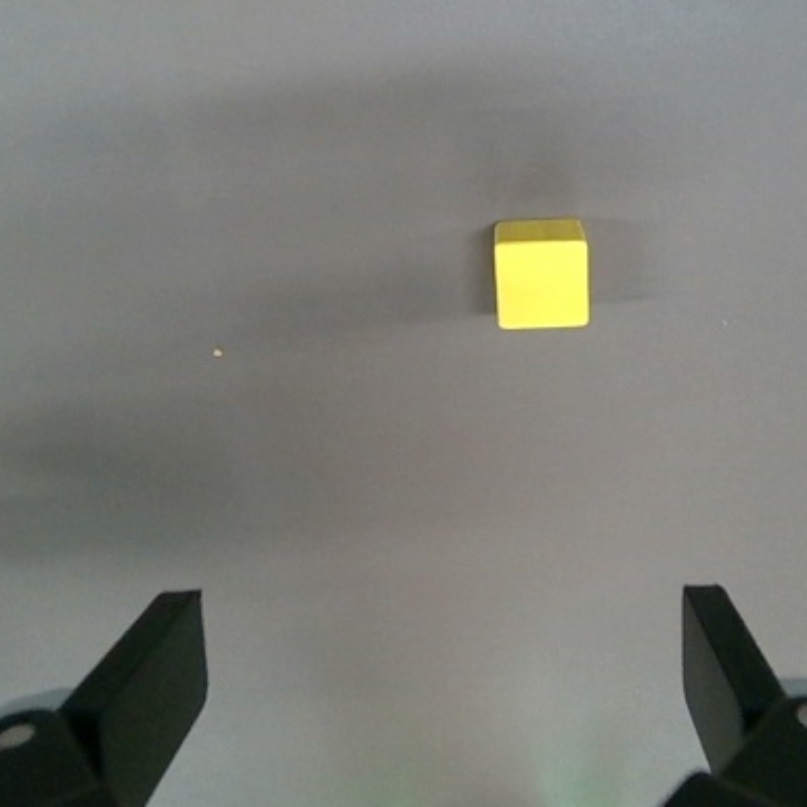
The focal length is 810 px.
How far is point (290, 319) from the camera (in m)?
0.501
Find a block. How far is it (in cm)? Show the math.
Pixel: (541, 275)
Edges: (540, 219), (540, 330)
Span in pixels = 330 - 219 = 111 px
Physical span ≈ 6.4 cm
Distance from the camera = focal length * physical span / span in pixels = 810 * 6.4 / 111 = 46.7 cm
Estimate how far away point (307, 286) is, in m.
0.494
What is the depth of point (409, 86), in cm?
45.5
